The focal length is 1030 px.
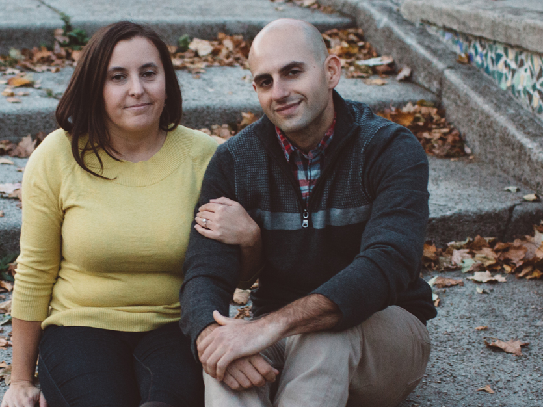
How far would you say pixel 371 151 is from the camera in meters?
2.91

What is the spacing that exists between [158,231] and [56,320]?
40 cm

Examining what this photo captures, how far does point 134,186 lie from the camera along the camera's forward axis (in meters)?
3.05

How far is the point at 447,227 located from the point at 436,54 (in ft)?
4.95

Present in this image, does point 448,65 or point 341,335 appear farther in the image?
point 448,65

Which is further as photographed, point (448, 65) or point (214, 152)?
point (448, 65)

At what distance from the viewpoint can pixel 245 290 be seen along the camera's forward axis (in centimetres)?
381

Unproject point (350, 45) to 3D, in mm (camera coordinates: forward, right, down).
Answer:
(6136, 458, -926)

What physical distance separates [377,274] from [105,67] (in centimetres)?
99

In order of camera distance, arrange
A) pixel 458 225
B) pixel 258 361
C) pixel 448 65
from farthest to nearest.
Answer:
1. pixel 448 65
2. pixel 458 225
3. pixel 258 361

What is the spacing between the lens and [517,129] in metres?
4.59

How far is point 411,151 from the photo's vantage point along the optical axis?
2903 millimetres

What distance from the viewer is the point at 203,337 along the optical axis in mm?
2646

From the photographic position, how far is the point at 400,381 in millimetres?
2920

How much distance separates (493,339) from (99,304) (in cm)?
137

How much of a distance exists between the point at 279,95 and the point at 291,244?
427 millimetres

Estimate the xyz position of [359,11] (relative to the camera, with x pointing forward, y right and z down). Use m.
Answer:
(6.37, 0.53, -1.16)

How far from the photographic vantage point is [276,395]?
273 centimetres

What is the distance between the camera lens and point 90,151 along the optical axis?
3.08m

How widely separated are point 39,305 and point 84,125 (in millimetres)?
549

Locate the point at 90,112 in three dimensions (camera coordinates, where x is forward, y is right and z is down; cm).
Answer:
(302, -54, -27)

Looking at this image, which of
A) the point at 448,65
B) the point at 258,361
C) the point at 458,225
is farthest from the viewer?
the point at 448,65

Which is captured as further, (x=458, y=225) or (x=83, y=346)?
(x=458, y=225)
